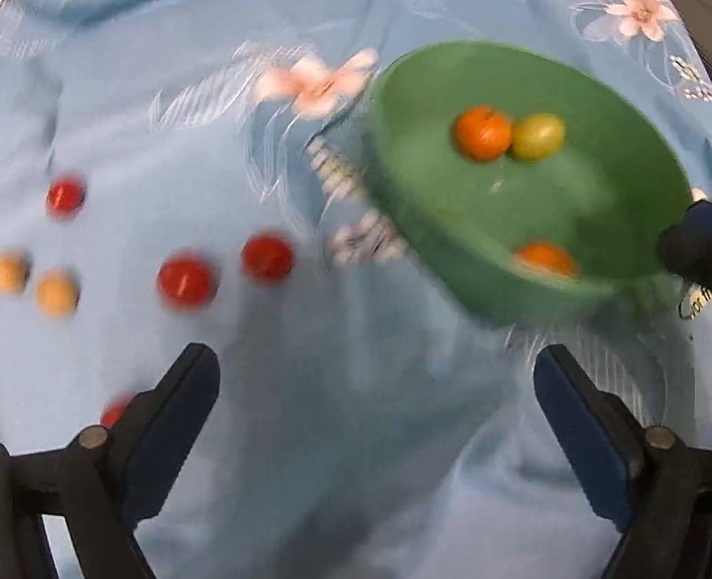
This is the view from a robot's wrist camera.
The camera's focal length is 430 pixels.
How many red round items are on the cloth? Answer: There are four red round items, one partly hidden by a gripper finger.
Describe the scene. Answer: A green container tilts over a light blue cloth printed with pink flowers, with a few small orange and yellow-green round items inside it. Several small red and yellowish round items lie on the cloth to the left. Two dark gripper fingers reach in from the bottom of the view.
What is the distance between the bowl at pixel 436,107 and the spot at 386,215, measured point to point in inches? Round it. Tell me briefly. Answer: Somewhere around 4 in.
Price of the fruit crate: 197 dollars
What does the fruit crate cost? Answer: 197 dollars
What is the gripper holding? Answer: The gripper in the foreground isn't holding anything; its jaws are open.
